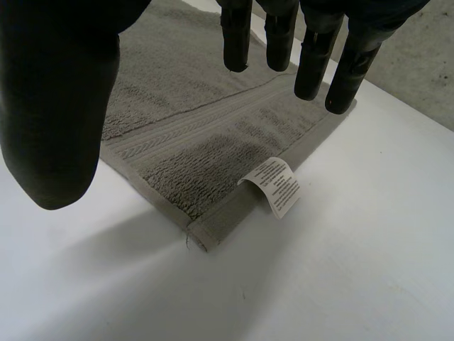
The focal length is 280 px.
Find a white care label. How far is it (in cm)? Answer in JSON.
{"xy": [273, 177], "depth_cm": 20.2}
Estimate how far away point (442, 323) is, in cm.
17.5
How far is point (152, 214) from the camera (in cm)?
16.4
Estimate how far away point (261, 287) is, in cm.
15.2
